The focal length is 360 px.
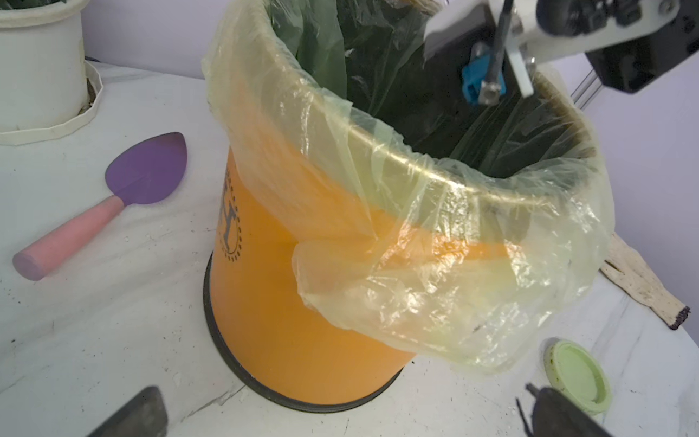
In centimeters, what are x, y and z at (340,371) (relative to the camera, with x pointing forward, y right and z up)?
(27.9, -0.7, -10.6)

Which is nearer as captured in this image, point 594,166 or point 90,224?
point 594,166

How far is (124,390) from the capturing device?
0.29m

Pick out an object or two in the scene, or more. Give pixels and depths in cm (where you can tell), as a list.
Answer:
- pale green lid [578, 376]: 45.2 cm
- orange bin [295, 303]
- yellow liner [435, 241]: 14.5 cm
- purple trowel [113, 202]: 36.8 cm

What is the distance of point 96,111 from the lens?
44.5cm

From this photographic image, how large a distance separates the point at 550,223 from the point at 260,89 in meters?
0.14

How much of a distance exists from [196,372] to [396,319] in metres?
0.25

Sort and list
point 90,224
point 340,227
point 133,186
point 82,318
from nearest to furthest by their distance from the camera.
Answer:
1. point 340,227
2. point 82,318
3. point 90,224
4. point 133,186

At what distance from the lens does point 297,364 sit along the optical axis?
0.28m

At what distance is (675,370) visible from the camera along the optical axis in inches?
20.97

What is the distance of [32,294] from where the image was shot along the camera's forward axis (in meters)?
0.31

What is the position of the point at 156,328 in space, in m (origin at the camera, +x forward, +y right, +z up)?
(0.328, -0.169, -0.089)

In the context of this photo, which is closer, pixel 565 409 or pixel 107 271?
pixel 565 409

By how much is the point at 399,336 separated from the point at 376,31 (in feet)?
0.81

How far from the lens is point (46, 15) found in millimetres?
311

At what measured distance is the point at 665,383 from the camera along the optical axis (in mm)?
508

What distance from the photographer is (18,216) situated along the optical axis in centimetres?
34.3

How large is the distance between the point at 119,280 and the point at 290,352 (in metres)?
0.19
